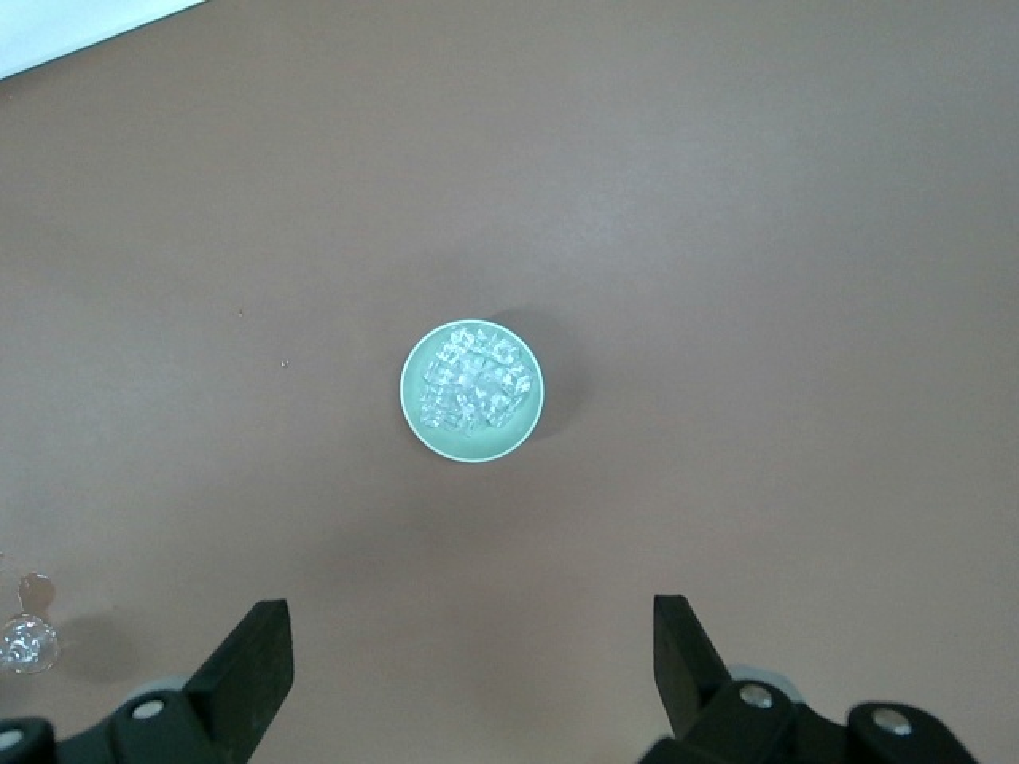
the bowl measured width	5.3 in.
